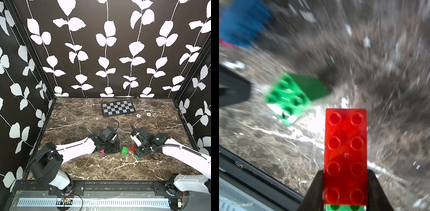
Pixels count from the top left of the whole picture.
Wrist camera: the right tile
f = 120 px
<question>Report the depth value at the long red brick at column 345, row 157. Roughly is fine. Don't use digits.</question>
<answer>Eight centimetres.</answer>
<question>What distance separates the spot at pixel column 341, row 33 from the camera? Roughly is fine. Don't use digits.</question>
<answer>Sixteen centimetres.</answer>
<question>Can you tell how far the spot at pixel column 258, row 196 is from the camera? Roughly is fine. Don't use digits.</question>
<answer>Twenty-four centimetres.</answer>
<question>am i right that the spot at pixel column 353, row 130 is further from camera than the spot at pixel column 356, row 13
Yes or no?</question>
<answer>No.</answer>
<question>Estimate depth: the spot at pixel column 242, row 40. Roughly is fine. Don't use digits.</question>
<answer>Eighteen centimetres.</answer>
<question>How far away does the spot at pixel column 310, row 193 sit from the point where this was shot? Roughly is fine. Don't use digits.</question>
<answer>Seven centimetres.</answer>
